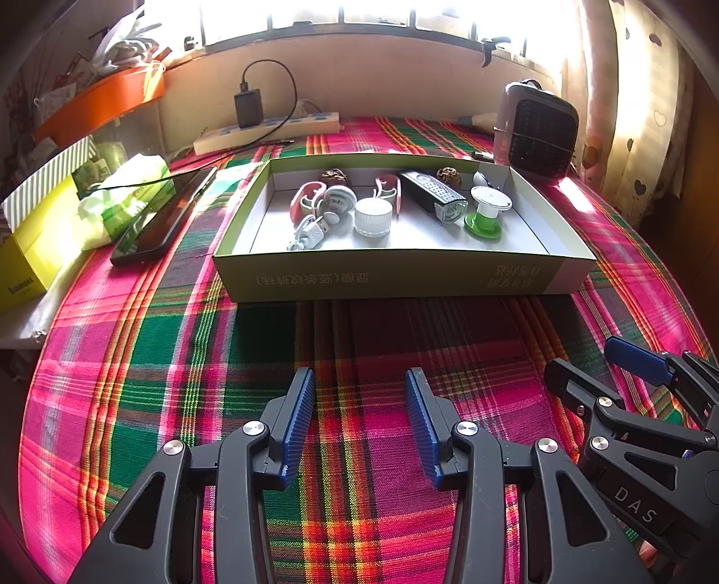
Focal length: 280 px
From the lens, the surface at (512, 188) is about 232 mm away.
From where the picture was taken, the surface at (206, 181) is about 252 mm away.
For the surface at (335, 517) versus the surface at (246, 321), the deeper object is the surface at (246, 321).
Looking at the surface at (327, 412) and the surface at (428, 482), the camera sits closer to the surface at (428, 482).
